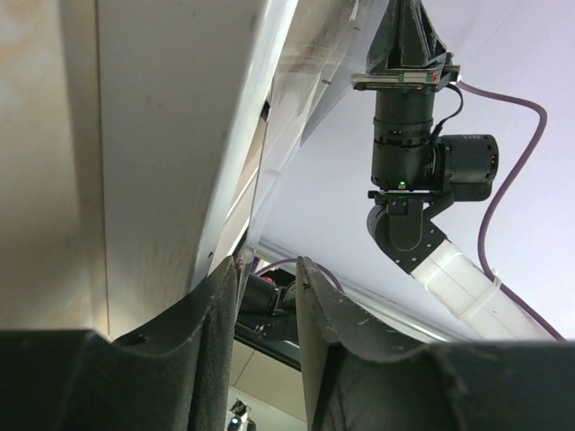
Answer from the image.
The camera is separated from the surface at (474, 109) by 562 millimetres.
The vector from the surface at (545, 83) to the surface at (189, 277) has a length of 583 millimetres.
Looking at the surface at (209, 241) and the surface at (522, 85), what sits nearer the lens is the surface at (209, 241).
